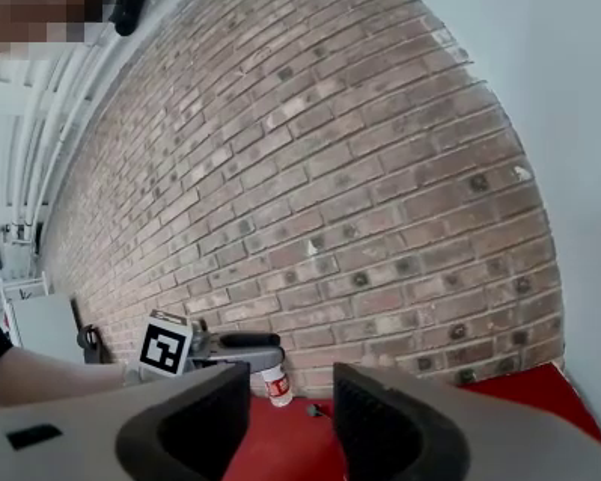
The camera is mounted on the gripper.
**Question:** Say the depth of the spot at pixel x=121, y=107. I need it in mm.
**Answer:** around 950 mm

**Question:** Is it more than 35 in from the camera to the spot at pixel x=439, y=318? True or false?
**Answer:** false

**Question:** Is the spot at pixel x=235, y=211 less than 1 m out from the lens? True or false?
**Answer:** true

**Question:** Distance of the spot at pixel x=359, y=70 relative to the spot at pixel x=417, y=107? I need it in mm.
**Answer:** around 173 mm

